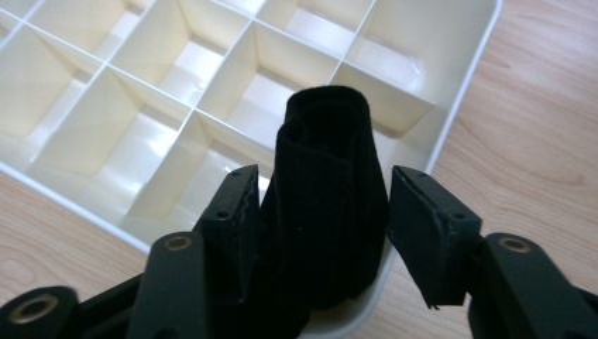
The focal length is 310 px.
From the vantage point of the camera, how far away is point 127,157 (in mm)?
202

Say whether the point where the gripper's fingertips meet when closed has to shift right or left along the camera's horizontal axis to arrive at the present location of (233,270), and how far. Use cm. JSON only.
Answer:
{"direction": "left", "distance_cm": 2.4}

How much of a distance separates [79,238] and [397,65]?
0.24m

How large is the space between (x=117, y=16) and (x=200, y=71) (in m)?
0.08

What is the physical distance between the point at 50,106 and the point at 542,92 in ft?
1.14

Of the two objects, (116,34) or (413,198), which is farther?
(116,34)

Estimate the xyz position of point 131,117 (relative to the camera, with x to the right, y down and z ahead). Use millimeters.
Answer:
(-113, -35, 206)

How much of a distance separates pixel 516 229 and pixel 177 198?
220 millimetres

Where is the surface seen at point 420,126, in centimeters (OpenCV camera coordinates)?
(7.1, -2.5, 17.7)

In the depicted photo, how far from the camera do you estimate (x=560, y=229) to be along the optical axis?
0.649 ft

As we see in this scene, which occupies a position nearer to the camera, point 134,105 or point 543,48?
point 134,105

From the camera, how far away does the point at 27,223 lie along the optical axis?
195mm

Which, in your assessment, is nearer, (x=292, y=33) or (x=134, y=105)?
(x=134, y=105)

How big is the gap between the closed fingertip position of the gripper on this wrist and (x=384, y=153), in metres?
0.11

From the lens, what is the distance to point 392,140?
21.0 cm

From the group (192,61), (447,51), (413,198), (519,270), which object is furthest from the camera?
(192,61)

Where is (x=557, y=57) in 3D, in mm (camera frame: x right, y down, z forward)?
(195, -84, 229)

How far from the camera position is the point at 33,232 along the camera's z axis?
193 millimetres

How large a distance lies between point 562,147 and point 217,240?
9.80 inches

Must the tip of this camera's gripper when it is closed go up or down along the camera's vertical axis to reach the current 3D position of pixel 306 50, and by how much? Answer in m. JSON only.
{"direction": "up", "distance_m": 0.075}

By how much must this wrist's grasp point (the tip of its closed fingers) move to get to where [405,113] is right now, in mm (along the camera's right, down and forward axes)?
(56, -40, 74)

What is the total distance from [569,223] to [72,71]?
1.147ft

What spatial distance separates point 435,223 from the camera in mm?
72

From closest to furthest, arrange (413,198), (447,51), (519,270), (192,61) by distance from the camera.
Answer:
(519,270), (413,198), (447,51), (192,61)

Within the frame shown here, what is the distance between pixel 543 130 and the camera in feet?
0.70

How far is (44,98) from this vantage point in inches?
7.96

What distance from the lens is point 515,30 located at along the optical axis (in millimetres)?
235
